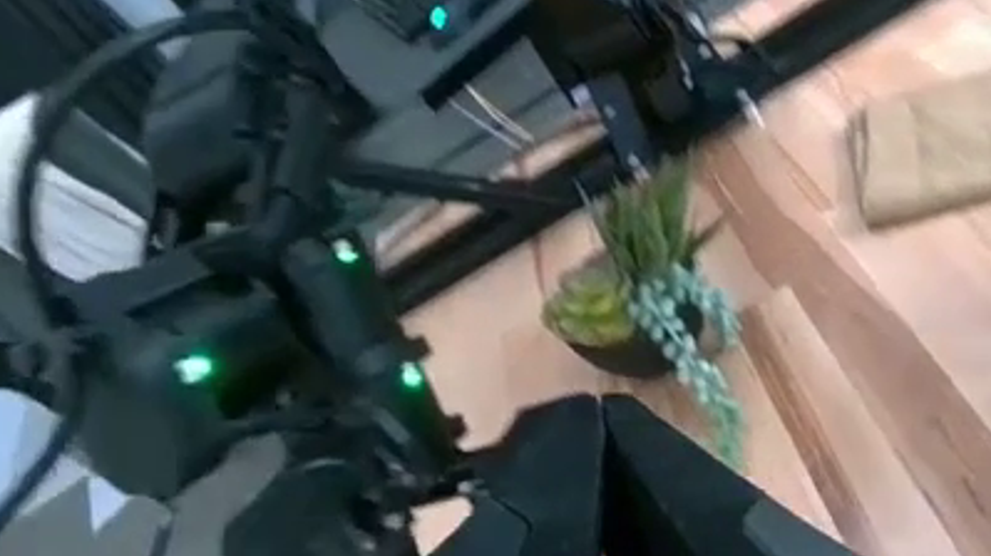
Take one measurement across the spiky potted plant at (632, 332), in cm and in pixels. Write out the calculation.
Physical size ~ 10.2 cm
Edges: (574, 349), (729, 304)
Size in pixels = sqrt((729 - 574)**2 + (349 - 304)**2) = 161 px
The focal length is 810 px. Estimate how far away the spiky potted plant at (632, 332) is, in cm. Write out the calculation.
Distance = focal length * physical size / size in pixels = 810 * 10.2 / 161 = 51.3 cm
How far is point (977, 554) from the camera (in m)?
0.363
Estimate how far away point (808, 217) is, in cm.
57.3
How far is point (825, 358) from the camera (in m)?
0.484
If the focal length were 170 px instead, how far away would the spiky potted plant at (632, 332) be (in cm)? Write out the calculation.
Distance = focal length * physical size / size in pixels = 170 * 10.2 / 161 = 10.8 cm
